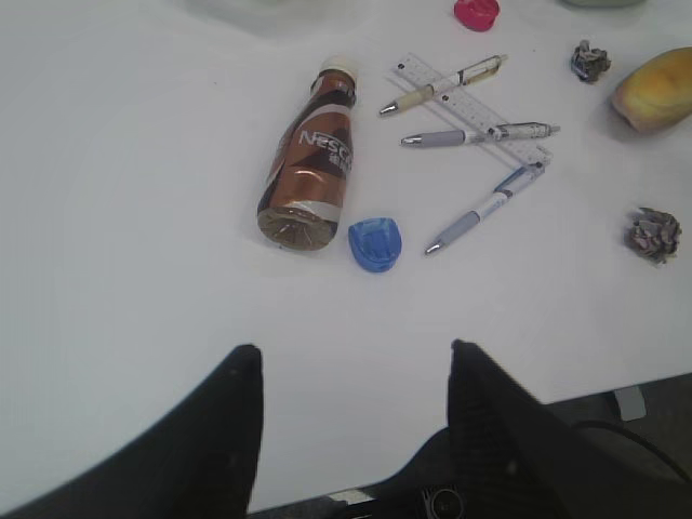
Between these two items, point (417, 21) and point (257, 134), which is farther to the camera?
point (417, 21)

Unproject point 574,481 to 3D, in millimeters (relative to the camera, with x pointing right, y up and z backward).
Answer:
(29, -31, -69)

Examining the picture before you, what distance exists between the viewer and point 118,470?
72mm

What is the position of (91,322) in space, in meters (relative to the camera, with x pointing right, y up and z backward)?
(-0.170, -0.054, -0.357)

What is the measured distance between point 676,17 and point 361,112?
1.279ft

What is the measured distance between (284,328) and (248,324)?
0.026 meters

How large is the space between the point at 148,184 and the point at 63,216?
0.206 feet

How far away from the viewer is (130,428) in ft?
1.094

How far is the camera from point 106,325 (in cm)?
35.8

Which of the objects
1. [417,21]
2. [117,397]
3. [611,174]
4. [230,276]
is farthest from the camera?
[417,21]

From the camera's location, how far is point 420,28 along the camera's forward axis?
52.2 cm

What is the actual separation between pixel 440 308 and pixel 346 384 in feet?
0.300

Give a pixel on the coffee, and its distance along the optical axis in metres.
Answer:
(311, 174), 0.365 metres

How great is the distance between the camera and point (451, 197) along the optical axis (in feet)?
1.450

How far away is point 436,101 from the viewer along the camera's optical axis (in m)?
0.478

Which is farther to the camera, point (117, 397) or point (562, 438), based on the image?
point (117, 397)

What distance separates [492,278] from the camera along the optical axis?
415 mm

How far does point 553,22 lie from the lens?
55.3 centimetres
